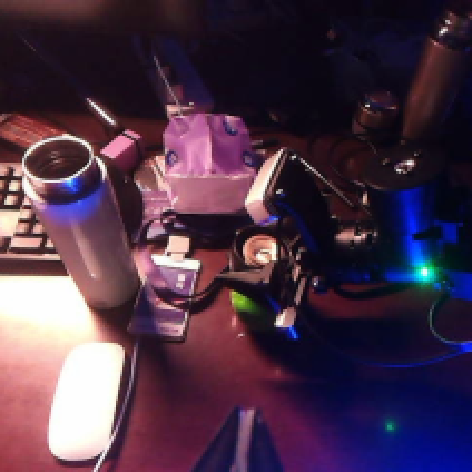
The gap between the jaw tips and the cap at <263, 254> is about 344 mm.
